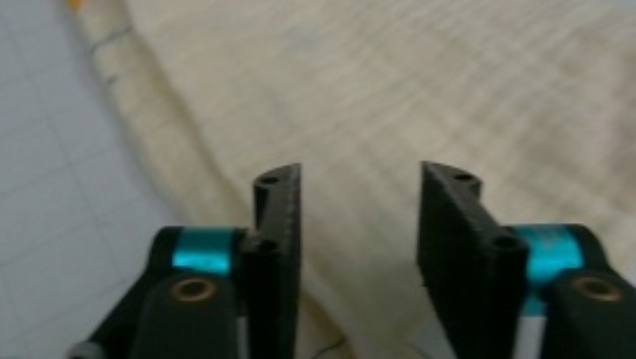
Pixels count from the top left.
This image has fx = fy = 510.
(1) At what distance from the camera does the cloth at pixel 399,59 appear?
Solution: 16.0 cm
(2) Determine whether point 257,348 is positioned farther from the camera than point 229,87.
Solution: no
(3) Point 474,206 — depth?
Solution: 8.1 cm
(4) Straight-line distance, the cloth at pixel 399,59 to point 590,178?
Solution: 6.5 cm
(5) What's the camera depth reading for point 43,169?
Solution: 13.3 cm
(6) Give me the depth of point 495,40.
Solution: 16.6 cm
